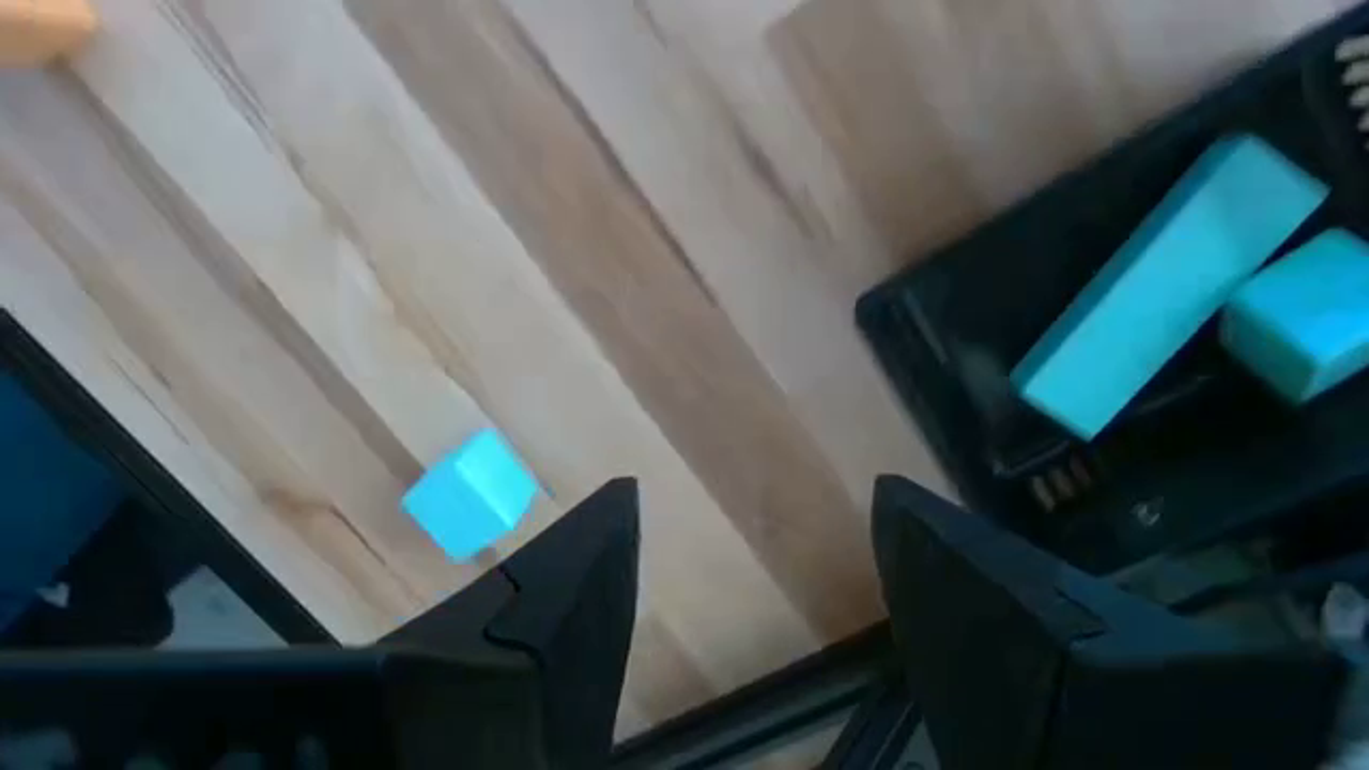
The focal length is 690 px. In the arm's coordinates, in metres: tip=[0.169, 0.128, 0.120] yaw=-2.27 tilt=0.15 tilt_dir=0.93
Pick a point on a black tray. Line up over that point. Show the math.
Black tray: pixel (1113, 463)
Where the gripper would land: (788, 297)
Offset right in the picture: about 0.114 m
Offset up in the picture: about -0.052 m
Picture right, in the arm's axes = (cos(yaw), sin(yaw)) = (cos(-2.27), sin(-2.27)) = (-0.644, -0.765)
Picture up, in the arm's axes = (-sin(yaw), cos(yaw)) = (0.765, -0.644)
Move = offset right * picture right + offset up * picture up = 0.114 * (-0.644, -0.765) + (-0.052) * (0.765, -0.644) = (-0.113, -0.054) m
New position = tip + move = (0.169, 0.128) + (-0.113, -0.054) = (0.056, 0.074) m
Length of the move = sqrt((-0.113)^2 + (-0.054)^2) = 0.125 m
Lined up before moving (within 0.02 m)? 0.125 >= 0.02, so no
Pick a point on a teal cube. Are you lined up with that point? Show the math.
Teal cube: pixel (1305, 321)
Where the gripper would land: (788, 297)
Offset right in the picture: about 0.140 m
Offset up in the picture: about 0.007 m, after correcting for the viewing angle (in raw pixels, the point is below the landing spot)
Picture right, in the arm's axes = (cos(yaw), sin(yaw)) = (cos(-2.27), sin(-2.27)) = (-0.644, -0.765)
Picture up, in the arm's axes = (-sin(yaw), cos(yaw)) = (0.765, -0.644)
Move = offset right * picture right + offset up * picture up = 0.140 * (-0.644, -0.765) + 0.007 * (0.765, -0.644) = (-0.085, -0.112) m
New position = tip + move = (0.169, 0.128) + (-0.085, -0.112) = (0.084, 0.016) m
Length of the move = sqrt((-0.085)^2 + (-0.112)^2) = 0.141 m
Lined up (within 0.02 m)? 0.141 >= 0.02, so no
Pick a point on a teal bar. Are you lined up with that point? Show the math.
Teal bar: pixel (1175, 279)
Where the gripper would land: (788, 297)
Offset right in the picture: about 0.113 m
Offset up in the picture: about 0.014 m
Picture right, in the arm's axes = (cos(yaw), sin(yaw)) = (cos(-2.27), sin(-2.27)) = (-0.644, -0.765)
Picture up, in the arm's axes = (-sin(yaw), cos(yaw)) = (0.765, -0.644)
Move = offset right * picture right + offset up * picture up = 0.113 * (-0.644, -0.765) + 0.014 * (0.765, -0.644) = (-0.062, -0.095) m
New position = tip + move = (0.169, 0.128) + (-0.062, -0.095) = (0.107, 0.033) m
Length of the move = sqrt((-0.062)^2 + (-0.095)^2) = 0.113 m
Lined up (within 0.02 m)? 0.113 >= 0.02, so no
